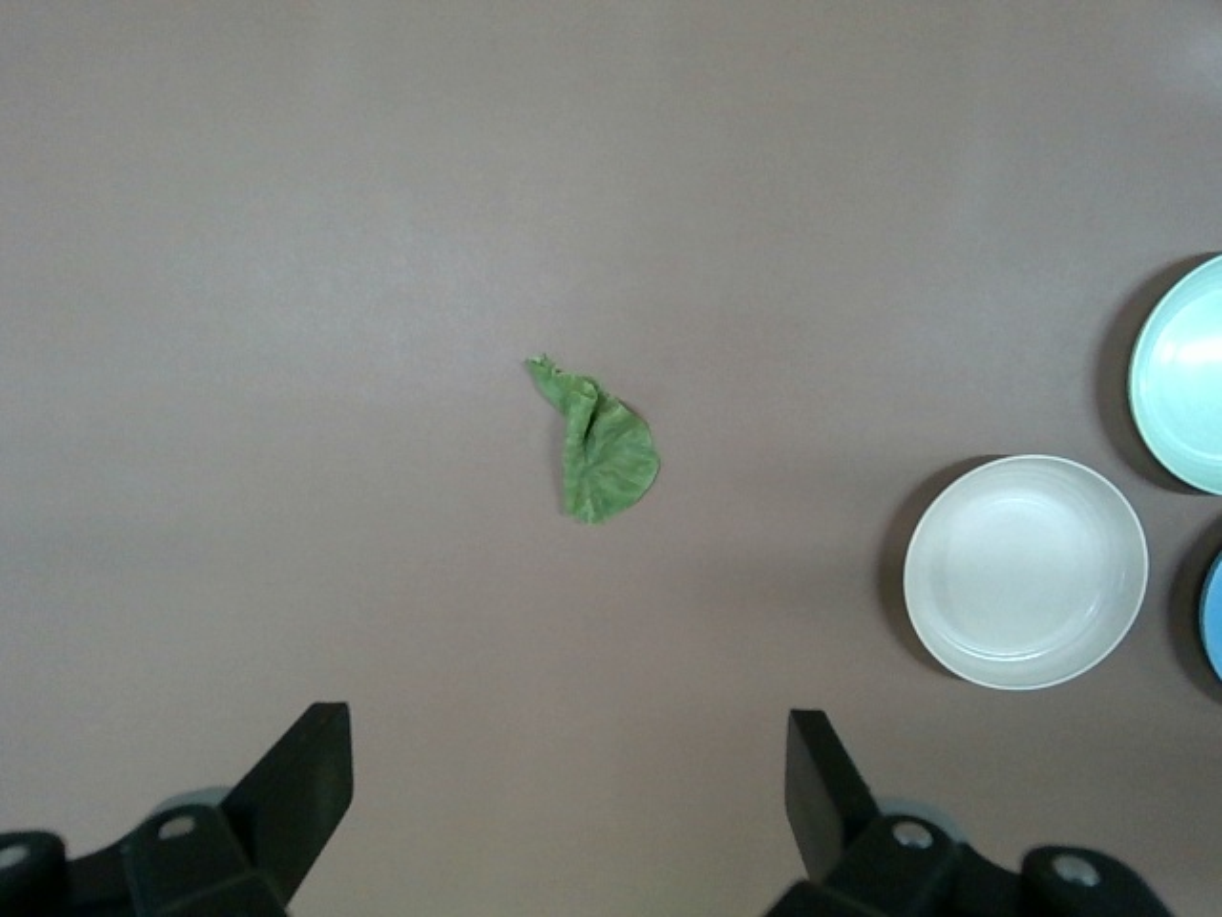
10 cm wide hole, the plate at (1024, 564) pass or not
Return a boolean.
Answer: False
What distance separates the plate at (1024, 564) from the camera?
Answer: 61.6 cm.
